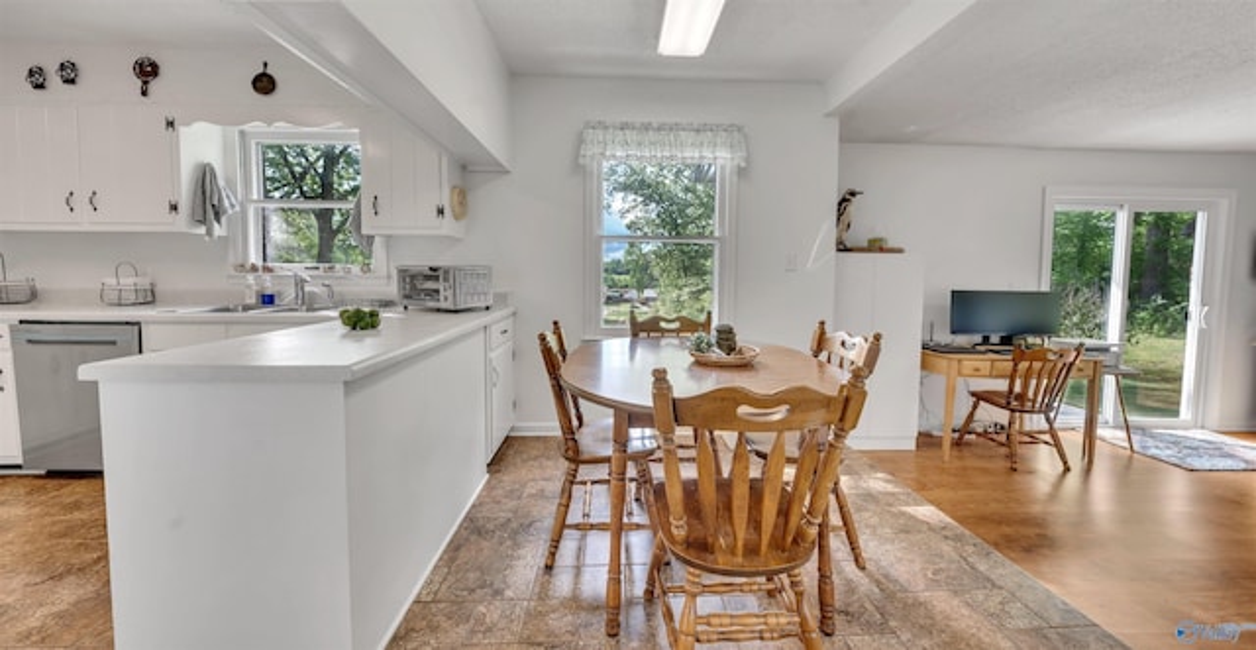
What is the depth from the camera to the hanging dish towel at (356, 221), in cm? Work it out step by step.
Opposite edges: (354, 203), (370, 256)
Physical size across the view ≈ 34.4 cm
Size in the image = √((370 - 354)² + (256 - 203)²) = 55 px
Focal length ≈ 560 px
Depth = focal length × physical size / size in the image = 560 × 34.4 / 55 = 350.3 cm
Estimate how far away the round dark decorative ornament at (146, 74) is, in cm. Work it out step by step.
Opposite edges: (145, 56), (145, 97)
Physical size across the view ≈ 23.1 cm
Size in the image = 97 - 56 = 41 px
Depth = focal length × physical size / size in the image = 560 × 23.1 / 41 = 315.5 cm
